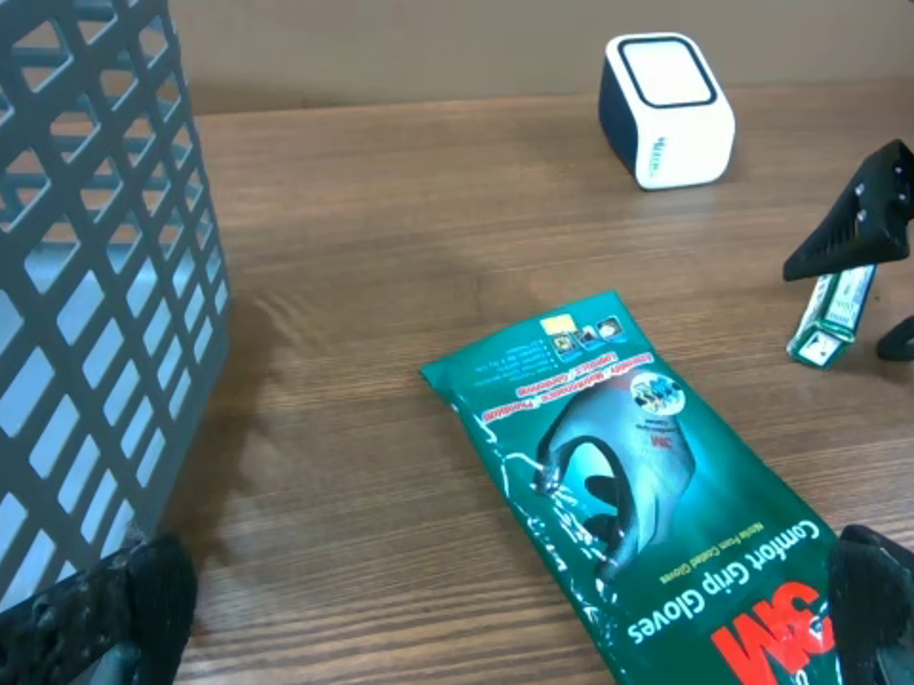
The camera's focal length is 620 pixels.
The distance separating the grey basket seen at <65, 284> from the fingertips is 7.1 in.
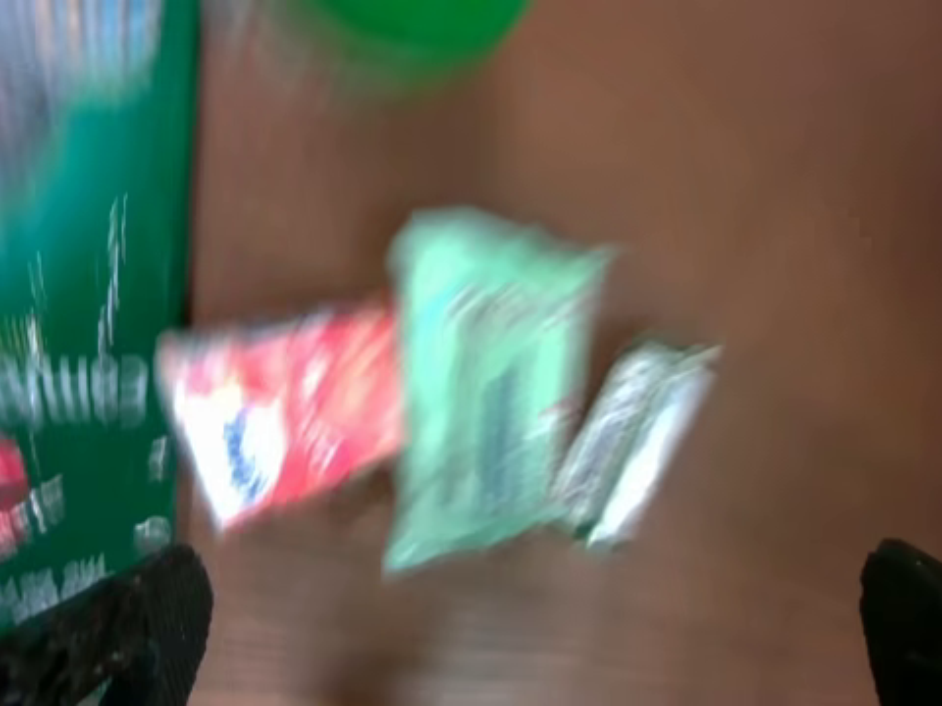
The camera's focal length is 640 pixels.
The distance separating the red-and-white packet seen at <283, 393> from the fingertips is 5.3 in.
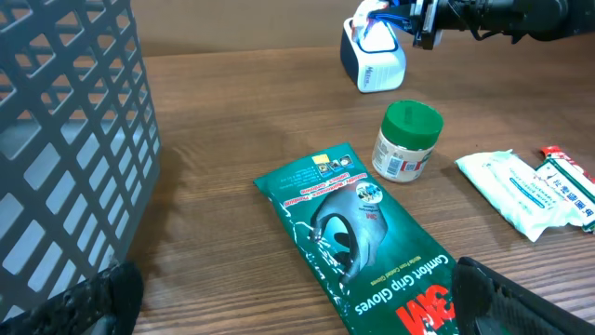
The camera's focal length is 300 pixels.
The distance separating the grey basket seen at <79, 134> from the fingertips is 7.1 in.
